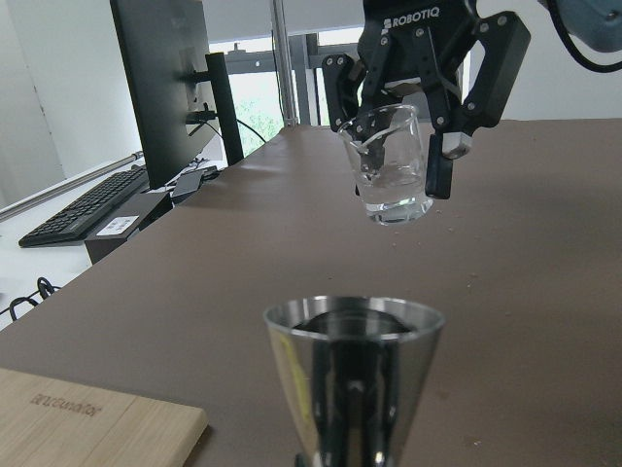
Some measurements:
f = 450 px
proximity winner the spot at (497,361) vs the spot at (289,165): The spot at (497,361)
range to the spot at (444,434): 33.4 centimeters
the spot at (150,255) distance from viewpoint: 65.0 centimeters
the spot at (503,44) distance from lens: 25.1 centimeters
farther from viewpoint the spot at (21,172) vs the spot at (266,215): The spot at (21,172)
direct distance the spot at (266,215)–the spot at (150,255): 19.3 centimeters
